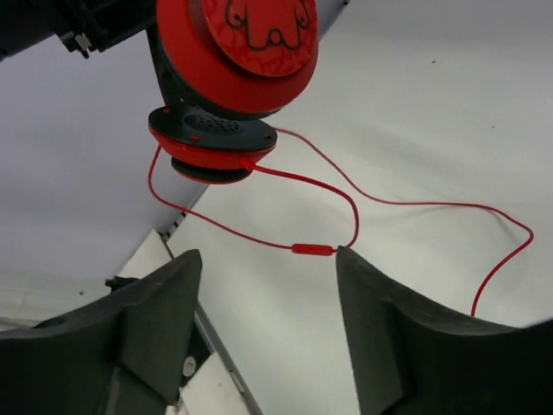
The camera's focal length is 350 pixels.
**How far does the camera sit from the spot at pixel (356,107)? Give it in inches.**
It's 22.8 inches away.

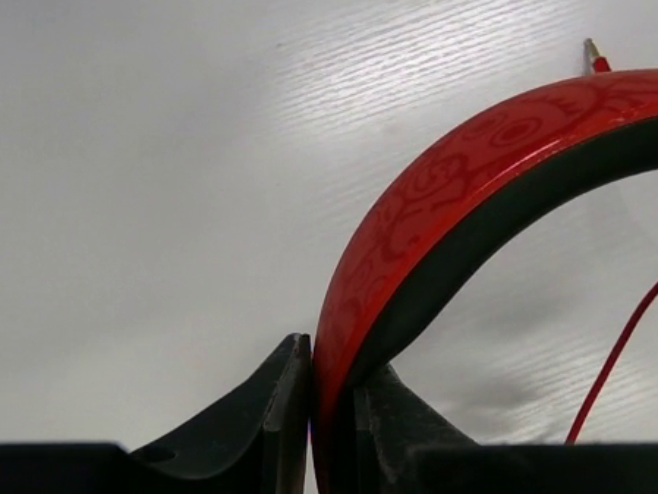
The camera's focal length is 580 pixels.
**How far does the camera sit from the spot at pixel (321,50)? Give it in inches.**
It's 11.1 inches away.

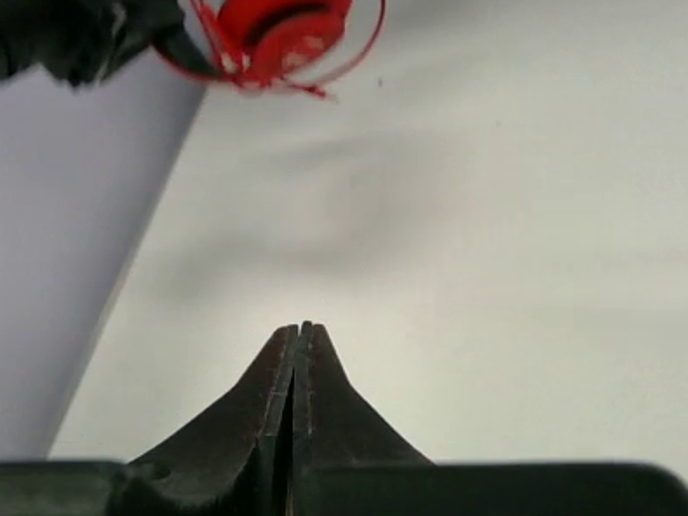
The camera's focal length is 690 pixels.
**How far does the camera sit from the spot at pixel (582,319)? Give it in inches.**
It's 17.0 inches away.

